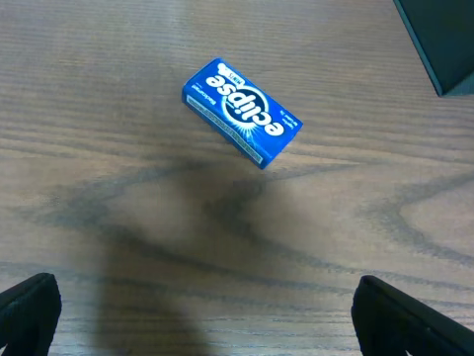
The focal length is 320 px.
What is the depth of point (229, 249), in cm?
20.0
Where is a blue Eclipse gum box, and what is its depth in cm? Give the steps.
Pixel: (239, 110)
Edge pixels: (197, 73), (283, 147)
Size in the image = √((283 - 197)² + (147 - 73)²) = 113 px
Real size ≈ 7.6 cm
Depth = focal length × real size / size in the image = 320 × 7.6 / 113 = 21.5 cm
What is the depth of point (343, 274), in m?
0.199
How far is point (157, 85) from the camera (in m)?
0.238
